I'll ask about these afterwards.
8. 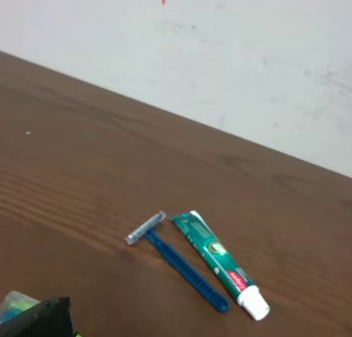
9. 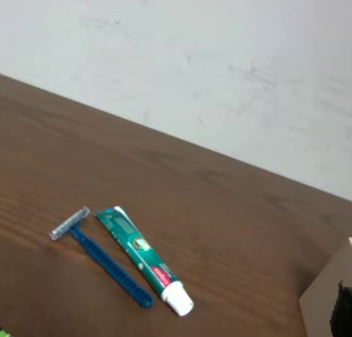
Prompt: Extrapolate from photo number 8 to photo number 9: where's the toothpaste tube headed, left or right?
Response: left

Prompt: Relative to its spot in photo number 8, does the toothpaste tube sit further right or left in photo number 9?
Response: left

